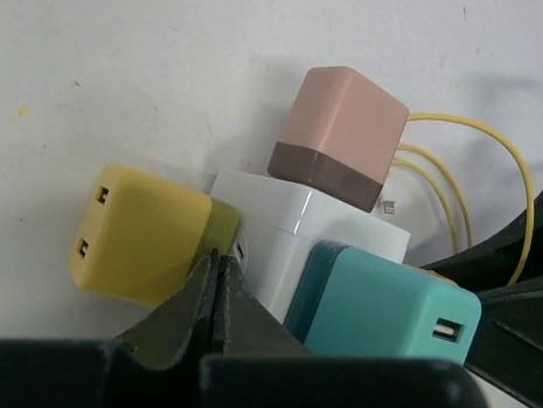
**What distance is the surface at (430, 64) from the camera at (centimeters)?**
Roughly 31 centimeters

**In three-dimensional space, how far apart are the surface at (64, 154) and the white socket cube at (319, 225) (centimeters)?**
Roughly 9 centimeters

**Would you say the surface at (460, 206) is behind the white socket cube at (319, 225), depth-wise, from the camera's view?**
Yes

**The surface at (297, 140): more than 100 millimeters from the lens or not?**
Yes

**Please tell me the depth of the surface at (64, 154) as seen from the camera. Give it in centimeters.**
Roughly 16 centimeters

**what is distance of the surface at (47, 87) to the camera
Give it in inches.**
Roughly 6 inches

